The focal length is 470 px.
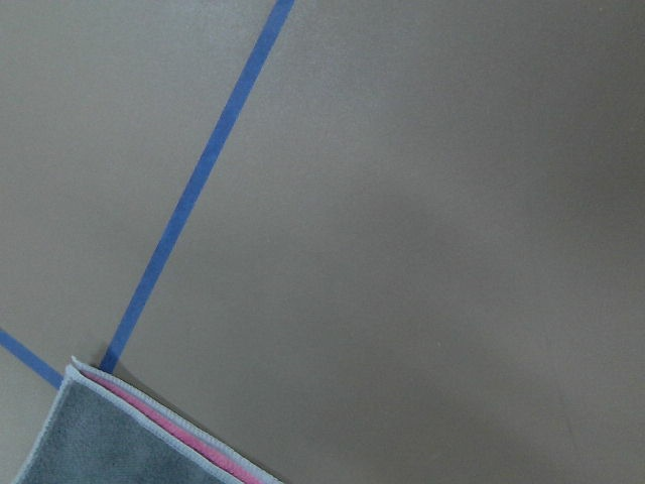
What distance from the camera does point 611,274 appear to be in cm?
21.9

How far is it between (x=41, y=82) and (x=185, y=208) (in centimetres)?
13.8

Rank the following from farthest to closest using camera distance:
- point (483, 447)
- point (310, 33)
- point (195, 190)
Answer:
point (195, 190), point (310, 33), point (483, 447)

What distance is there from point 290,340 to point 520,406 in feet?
0.41

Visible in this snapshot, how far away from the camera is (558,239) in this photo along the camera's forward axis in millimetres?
225

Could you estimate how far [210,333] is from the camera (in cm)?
27.7

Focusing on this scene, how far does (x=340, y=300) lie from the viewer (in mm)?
255

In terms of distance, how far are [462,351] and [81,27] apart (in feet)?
1.00

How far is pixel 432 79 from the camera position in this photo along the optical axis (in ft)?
0.79

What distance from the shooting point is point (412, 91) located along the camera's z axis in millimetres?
243

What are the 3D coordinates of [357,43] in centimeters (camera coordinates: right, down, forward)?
(1.9, -10.6, 25.1)

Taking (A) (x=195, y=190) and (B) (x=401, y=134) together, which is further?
(A) (x=195, y=190)

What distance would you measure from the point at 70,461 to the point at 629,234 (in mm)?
355

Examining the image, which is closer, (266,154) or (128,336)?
(266,154)

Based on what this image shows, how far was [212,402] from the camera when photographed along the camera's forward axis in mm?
278

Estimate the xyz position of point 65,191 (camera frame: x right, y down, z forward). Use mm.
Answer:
(-169, -32, 305)

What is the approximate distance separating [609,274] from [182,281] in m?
0.23

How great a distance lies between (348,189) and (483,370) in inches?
4.61

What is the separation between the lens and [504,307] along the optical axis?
0.763 feet

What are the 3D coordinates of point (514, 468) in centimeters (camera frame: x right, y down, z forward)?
(9.6, 11.4, 23.3)

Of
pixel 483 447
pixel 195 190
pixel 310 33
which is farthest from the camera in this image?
pixel 195 190

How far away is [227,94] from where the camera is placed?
272 millimetres
